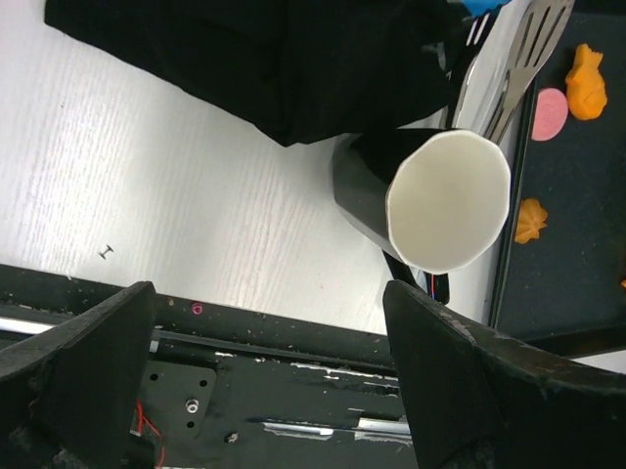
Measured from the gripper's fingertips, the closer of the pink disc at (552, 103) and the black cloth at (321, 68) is the black cloth.
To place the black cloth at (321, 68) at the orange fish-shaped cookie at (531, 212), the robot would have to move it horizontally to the right in the image.
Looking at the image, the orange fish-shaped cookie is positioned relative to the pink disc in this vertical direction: down.
